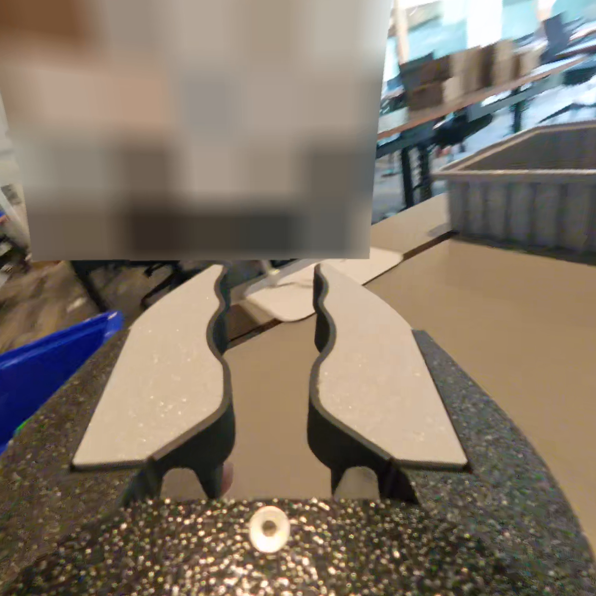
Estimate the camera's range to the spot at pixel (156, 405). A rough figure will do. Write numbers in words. Seven centimetres
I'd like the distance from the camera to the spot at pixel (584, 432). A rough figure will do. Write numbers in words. Twenty-six centimetres
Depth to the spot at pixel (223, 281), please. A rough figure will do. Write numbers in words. Eleven centimetres
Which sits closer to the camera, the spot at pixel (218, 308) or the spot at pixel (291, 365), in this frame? The spot at pixel (218, 308)
